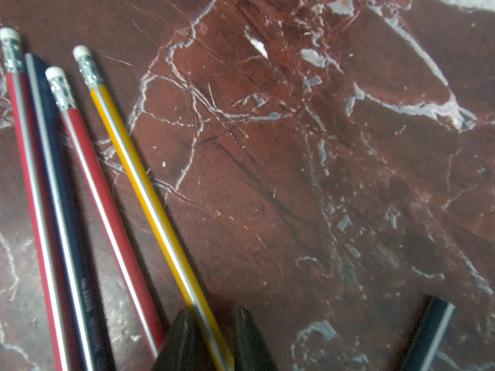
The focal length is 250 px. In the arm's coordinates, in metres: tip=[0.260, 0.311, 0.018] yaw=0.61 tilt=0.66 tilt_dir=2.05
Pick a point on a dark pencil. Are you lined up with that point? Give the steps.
Dark pencil: pixel (60, 177)
Going straight down, the gripper lands at: (213, 317)
Offset right in the image ~ -0.063 m
Offset up in the image ~ 0.051 m
Image right, in the arm's axes = (cos(yaw), sin(yaw)) = (cos(0.61), sin(0.61)) = (0.820, 0.573)
Image up, in the arm's axes = (-sin(yaw), cos(yaw)) = (-0.573, 0.820)
Move = offset right * image right + offset up * image up = -0.063 * (0.820, 0.573) + 0.051 * (-0.573, 0.820) = (-0.081, 0.006) m
New position = tip + move = (0.260, 0.311) + (-0.081, 0.006) = (0.179, 0.317) m
Distance to move = sqrt((-0.081)**2 + 0.006**2) = 0.081 m
Lined up (within 0.02 m)? 0.081 >= 0.02, so no
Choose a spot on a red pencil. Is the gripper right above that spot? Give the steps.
Red pencil: pixel (103, 193)
Going straight down, the gripper lands at: (213, 317)
Offset right in the image ~ -0.046 m
Offset up in the image ~ 0.046 m
Image right, in the arm's axes = (cos(yaw), sin(yaw)) = (cos(0.61), sin(0.61)) = (0.820, 0.573)
Image up, in the arm's axes = (-sin(yaw), cos(yaw)) = (-0.573, 0.820)
Move = offset right * image right + offset up * image up = -0.046 * (0.820, 0.573) + 0.046 * (-0.573, 0.820) = (-0.064, 0.011) m
New position = tip + move = (0.260, 0.311) + (-0.064, 0.011) = (0.196, 0.322) m
Distance to move = sqrt((-0.064)**2 + 0.011**2) = 0.065 m
Lined up (within 0.02 m)? 0.065 >= 0.02, so no
